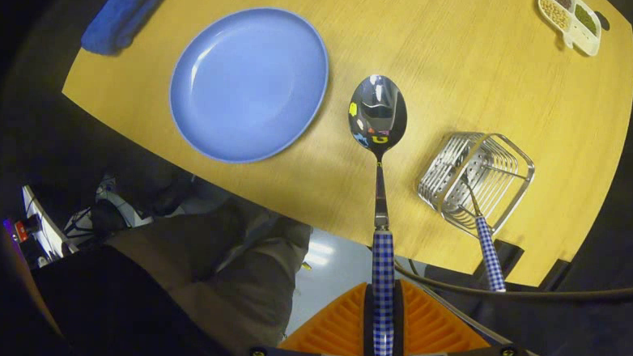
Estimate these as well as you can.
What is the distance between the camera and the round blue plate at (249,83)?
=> 303mm
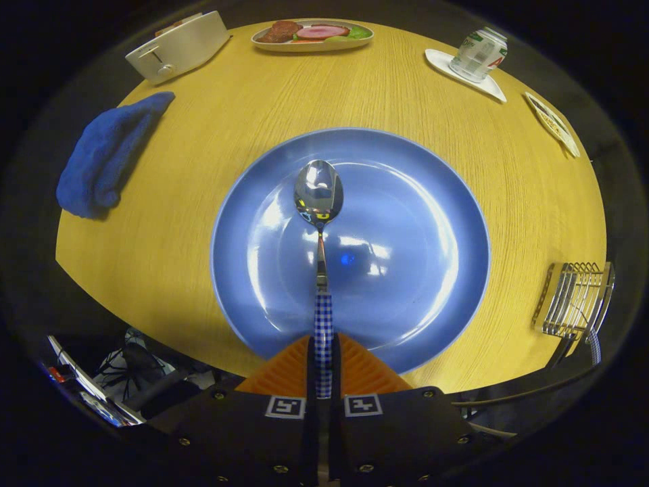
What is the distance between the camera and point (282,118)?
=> 181mm
